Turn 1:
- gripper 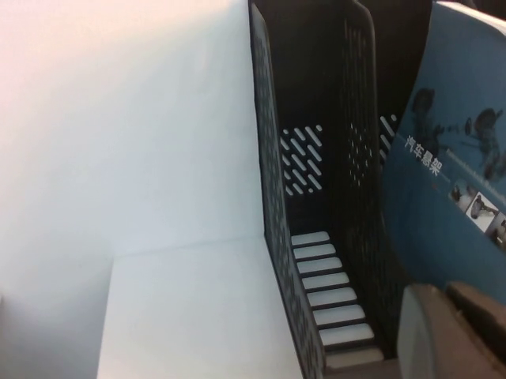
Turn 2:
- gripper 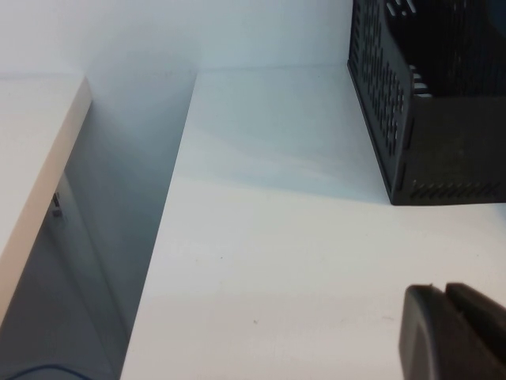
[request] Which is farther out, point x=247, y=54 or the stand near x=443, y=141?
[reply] point x=247, y=54
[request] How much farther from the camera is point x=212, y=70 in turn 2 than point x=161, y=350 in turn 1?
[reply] 13.3 cm
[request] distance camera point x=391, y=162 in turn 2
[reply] about 38.5 cm
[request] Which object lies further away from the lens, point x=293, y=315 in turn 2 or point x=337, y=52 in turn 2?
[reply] point x=337, y=52 in turn 2
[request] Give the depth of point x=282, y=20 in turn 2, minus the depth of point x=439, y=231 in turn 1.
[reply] 16.0 cm
